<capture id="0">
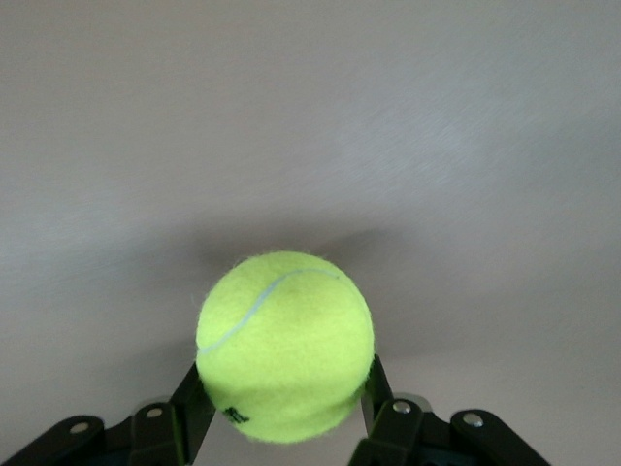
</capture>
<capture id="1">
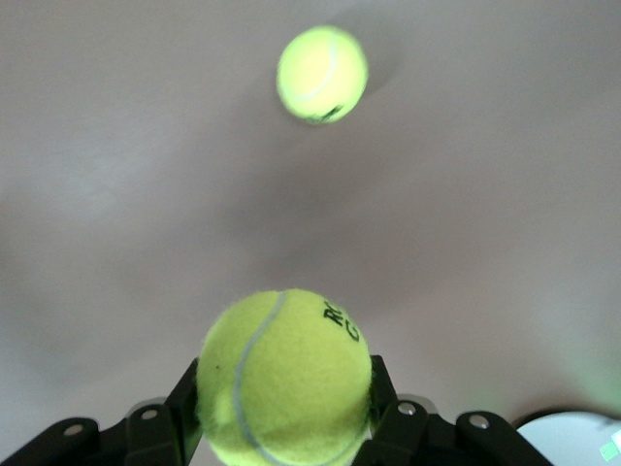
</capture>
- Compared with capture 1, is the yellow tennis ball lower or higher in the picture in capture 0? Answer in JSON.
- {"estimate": "lower"}
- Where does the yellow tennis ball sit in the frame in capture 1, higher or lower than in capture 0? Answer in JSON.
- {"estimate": "higher"}
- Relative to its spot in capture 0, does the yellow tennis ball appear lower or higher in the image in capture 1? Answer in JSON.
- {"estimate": "higher"}
